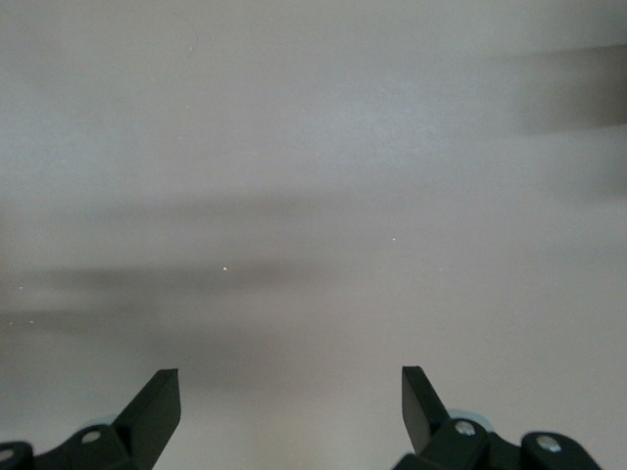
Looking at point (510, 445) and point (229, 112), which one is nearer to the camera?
point (510, 445)

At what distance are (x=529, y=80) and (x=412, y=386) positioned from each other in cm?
49.8

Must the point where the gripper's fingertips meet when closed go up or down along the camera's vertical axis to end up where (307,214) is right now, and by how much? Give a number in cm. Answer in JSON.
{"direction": "up", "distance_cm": 9.0}

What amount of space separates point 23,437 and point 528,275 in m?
0.825

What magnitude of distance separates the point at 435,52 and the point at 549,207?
0.261 metres

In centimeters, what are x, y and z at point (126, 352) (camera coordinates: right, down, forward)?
(-29.0, 17.9, 57.7)

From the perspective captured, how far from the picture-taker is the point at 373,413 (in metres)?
0.586

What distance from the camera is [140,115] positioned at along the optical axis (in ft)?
1.669

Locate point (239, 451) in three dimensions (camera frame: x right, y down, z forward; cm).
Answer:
(-12.3, 34.6, 60.5)

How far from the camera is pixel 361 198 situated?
0.523 metres

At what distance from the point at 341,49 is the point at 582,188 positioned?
0.376 meters

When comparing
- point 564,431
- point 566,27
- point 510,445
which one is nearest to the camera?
point 510,445

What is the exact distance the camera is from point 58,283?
55.8 cm

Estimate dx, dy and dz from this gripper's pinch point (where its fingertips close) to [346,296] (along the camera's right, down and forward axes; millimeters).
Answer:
(55, 27, 387)

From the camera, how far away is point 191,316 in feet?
1.846

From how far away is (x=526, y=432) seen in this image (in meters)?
0.586

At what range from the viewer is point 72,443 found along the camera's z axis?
99 millimetres

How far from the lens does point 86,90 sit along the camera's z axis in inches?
19.85

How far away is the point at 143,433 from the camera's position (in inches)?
4.70

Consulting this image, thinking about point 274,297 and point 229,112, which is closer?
point 229,112

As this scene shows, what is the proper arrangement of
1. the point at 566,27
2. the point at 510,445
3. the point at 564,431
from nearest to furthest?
the point at 510,445 < the point at 566,27 < the point at 564,431

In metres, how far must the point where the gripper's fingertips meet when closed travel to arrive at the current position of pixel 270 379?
0.448

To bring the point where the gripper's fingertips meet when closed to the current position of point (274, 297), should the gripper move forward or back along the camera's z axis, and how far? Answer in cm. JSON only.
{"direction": "forward", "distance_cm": 39.0}

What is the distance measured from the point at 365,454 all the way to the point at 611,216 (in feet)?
1.661

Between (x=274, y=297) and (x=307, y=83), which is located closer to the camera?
(x=307, y=83)

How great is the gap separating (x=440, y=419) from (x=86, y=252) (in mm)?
572

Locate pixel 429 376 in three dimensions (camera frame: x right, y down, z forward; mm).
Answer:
(172, 212, 572)
